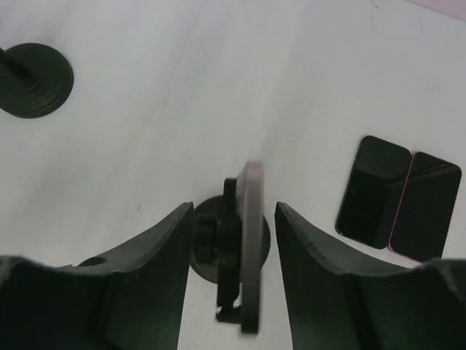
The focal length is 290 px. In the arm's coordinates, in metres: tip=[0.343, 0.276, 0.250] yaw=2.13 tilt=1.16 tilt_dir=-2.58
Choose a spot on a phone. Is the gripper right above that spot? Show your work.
Phone: at (252, 240)
Where the gripper would land: (235, 237)
Gap right in the picture ≈ 0.008 m
Gap up in the picture ≈ -0.018 m
Picture right, in the arm's axes = (cos(yaw), sin(yaw)) = (cos(2.13), sin(2.13)) = (-0.531, 0.848)
Picture up, in the arm's axes = (-sin(yaw), cos(yaw)) = (-0.848, -0.531)
Move = gap right × picture right + gap up × picture up = 0.008 × (-0.531, 0.848) + (-0.018) × (-0.848, -0.531) = (0.011, 0.016) m
New position = tip + move = (0.343, 0.276) + (0.011, 0.016) = (0.354, 0.292) m
Distance to move = √(0.011² + 0.016²) = 0.019 m
Lined up (within 0.02 m)? 0.019 < 0.02, so yes
